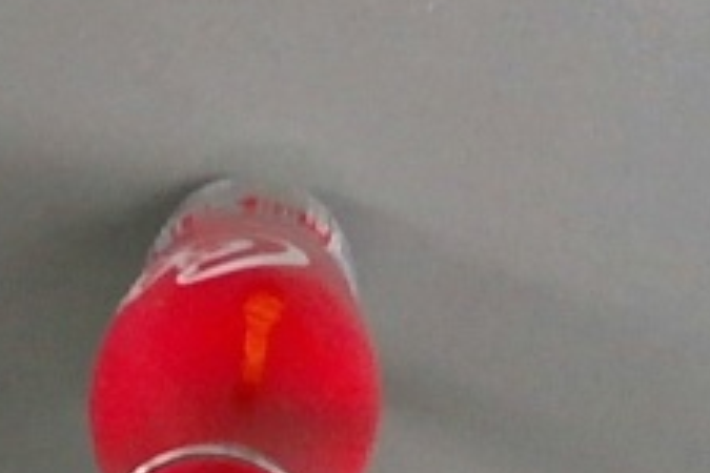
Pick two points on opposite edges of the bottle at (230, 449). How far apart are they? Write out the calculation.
True size ≈ 4.3 cm
Opposite edges: (96, 449), (370, 449)
Size in the image = 370 - 96 = 274 px
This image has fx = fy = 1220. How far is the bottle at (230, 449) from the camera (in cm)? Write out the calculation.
Depth = focal length · true size / size in the image = 1220 · 4.3 / 274 = 19.1 cm
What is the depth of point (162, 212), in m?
0.329
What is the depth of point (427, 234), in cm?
33.0
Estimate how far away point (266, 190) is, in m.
0.311
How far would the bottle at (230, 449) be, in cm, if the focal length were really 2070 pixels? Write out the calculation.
Depth = focal length · true size / size in the image = 2070 · 4.3 / 274 = 32.5 cm
